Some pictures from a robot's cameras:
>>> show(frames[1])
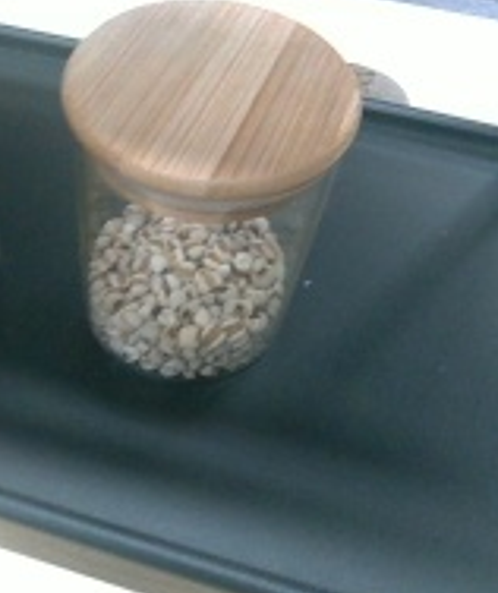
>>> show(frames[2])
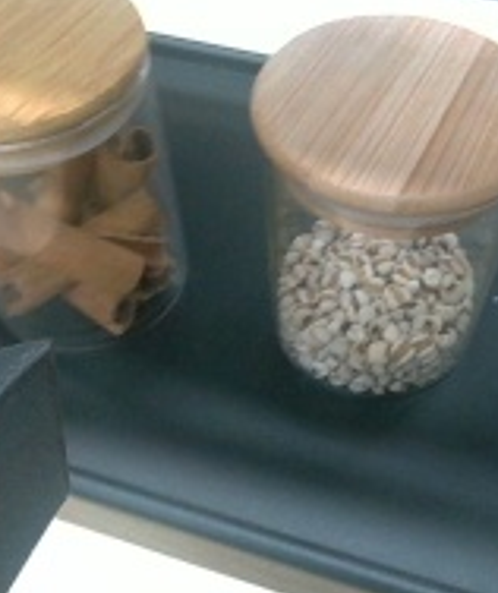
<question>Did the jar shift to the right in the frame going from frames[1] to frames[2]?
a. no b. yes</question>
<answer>b. yes</answer>
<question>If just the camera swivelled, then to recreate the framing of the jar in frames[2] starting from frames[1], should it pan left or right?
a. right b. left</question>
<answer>b. left</answer>
